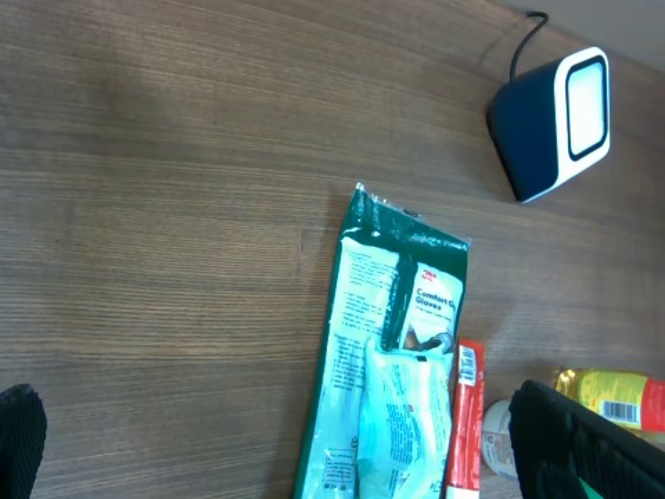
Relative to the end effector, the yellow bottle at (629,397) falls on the right.
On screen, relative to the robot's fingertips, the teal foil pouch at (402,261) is higher.
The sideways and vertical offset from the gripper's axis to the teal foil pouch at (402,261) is 10.1 cm right and 9.9 cm down.
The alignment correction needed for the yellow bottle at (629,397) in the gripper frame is 30.5 cm right and 21.2 cm down.
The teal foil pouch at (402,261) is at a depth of 37.1 cm.
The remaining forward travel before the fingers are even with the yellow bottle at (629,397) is 22.2 cm.
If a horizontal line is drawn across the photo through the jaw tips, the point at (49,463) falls below it.
